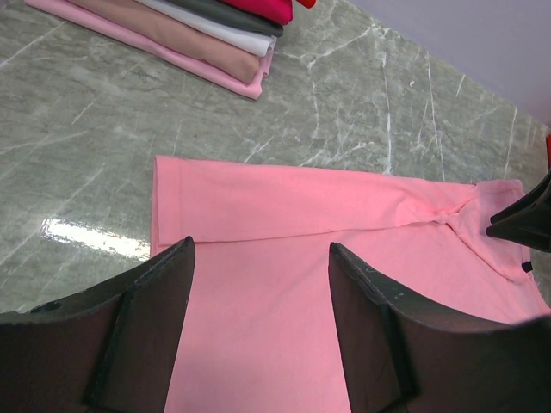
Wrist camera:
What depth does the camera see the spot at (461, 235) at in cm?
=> It's 50.2 cm away.
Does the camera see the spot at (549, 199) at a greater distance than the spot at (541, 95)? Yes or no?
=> no
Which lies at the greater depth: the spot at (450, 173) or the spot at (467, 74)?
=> The spot at (467, 74) is more distant.
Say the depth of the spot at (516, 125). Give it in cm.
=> Close to 64.8 cm.
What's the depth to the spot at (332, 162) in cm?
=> I'd estimate 43.7 cm.
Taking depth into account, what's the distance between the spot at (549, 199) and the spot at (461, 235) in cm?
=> Around 12.0 cm, point to point.
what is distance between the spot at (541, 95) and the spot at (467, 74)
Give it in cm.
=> It's about 15.6 cm.
